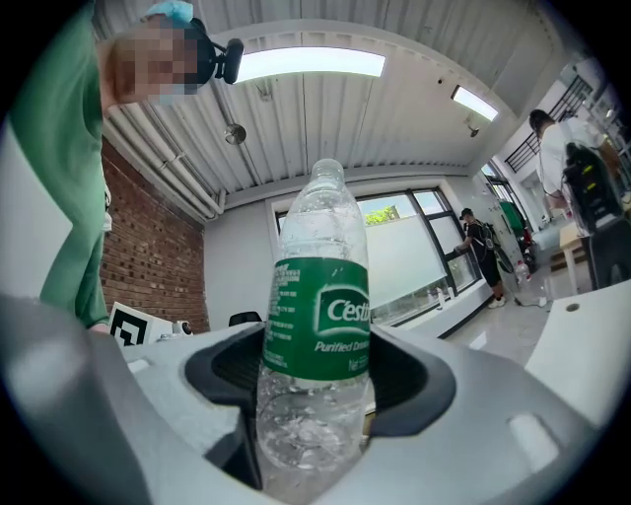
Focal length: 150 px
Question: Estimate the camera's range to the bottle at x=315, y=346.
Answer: Close to 5 cm.

